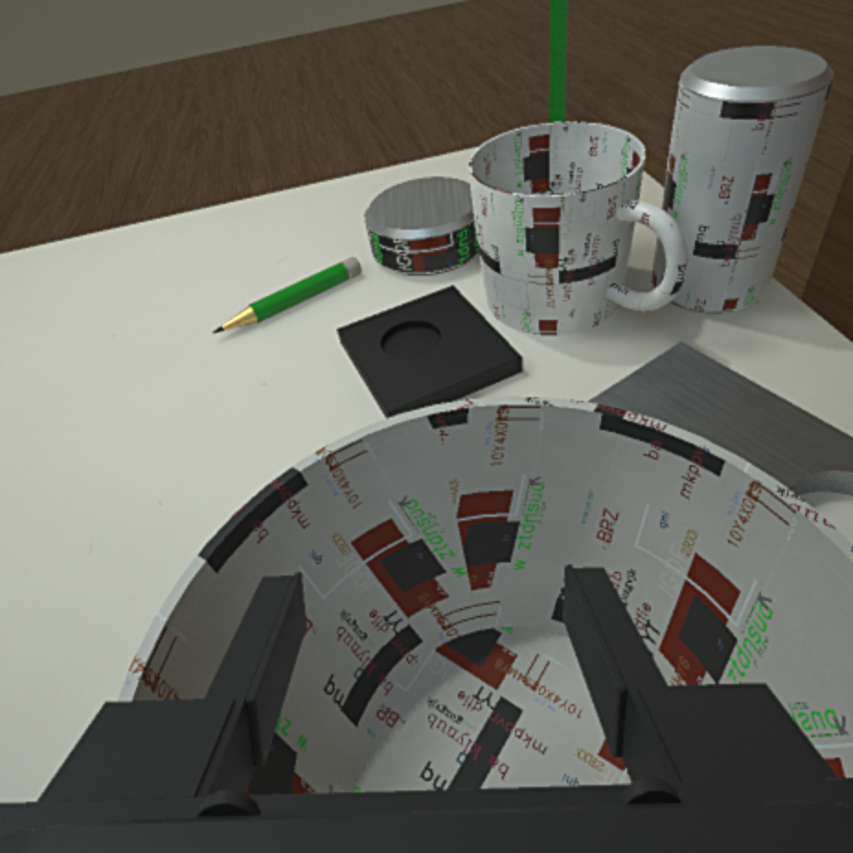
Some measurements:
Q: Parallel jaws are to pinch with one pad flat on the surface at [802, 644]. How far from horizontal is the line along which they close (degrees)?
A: 20°
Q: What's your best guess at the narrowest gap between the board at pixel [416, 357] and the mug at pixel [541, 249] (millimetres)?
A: 11 millimeters
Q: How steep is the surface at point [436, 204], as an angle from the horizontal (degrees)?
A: 0°
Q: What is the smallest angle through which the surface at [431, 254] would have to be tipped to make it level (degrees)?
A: 90°
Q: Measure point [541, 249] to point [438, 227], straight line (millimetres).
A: 102 millimeters
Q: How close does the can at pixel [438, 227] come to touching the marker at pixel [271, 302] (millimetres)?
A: 13 millimeters
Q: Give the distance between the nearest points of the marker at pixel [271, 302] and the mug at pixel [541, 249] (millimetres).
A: 91 millimeters
